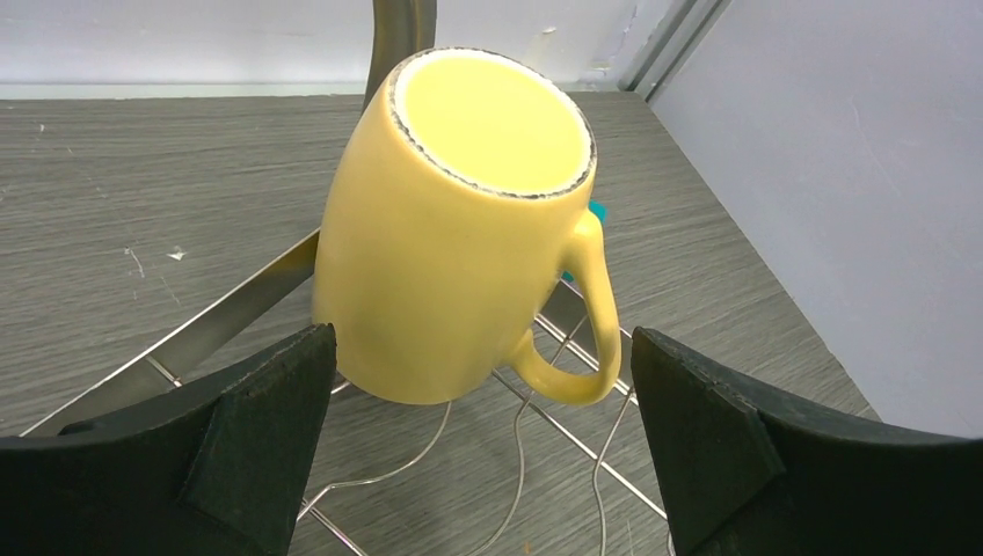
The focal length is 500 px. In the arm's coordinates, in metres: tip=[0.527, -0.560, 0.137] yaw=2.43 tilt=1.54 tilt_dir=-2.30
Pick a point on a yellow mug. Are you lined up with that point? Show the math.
Yellow mug: pixel (459, 225)
Spot straight below the gripper: (483, 341)
Gap right in the image ≈ -0.021 m
Gap up in the image ≈ 0.004 m
Image right, in the arm's axes = (cos(yaw), sin(yaw)) = (cos(2.43), sin(2.43)) = (-0.757, 0.653)
Image up, in the arm's axes = (-sin(yaw), cos(yaw)) = (-0.653, -0.757)
Move = gap right · image right + gap up · image up = -0.021 · (-0.757, 0.653) + 0.004 · (-0.653, -0.757) = (0.013, -0.017) m
Target = tip + move = (0.527, -0.560) + (0.013, -0.017) = (0.540, -0.577) m
Distance to move = √(0.013² + (-0.017)²) = 0.021 m
Lined up (within 0.02 m)? 0.021 ≥ 0.02, so no
